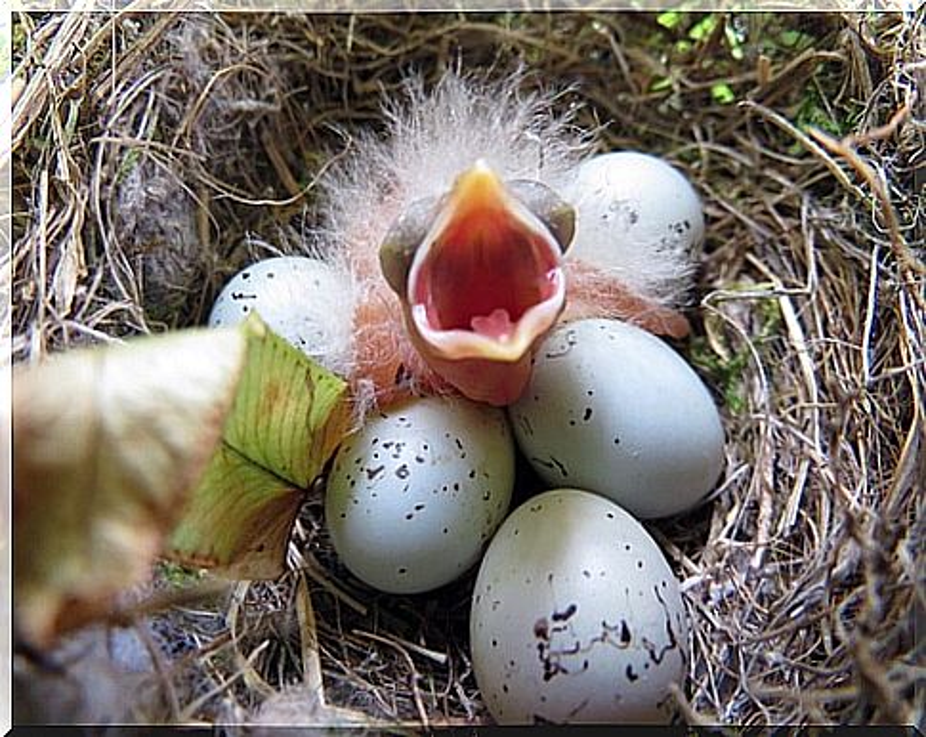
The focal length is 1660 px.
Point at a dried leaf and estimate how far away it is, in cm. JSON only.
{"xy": [107, 466], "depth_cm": 10.0}
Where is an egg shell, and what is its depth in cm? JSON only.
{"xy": [575, 615], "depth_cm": 12.1}
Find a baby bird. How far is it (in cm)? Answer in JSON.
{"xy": [472, 245], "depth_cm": 12.8}
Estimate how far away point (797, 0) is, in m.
0.160
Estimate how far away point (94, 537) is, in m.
0.099
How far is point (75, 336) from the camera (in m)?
0.130
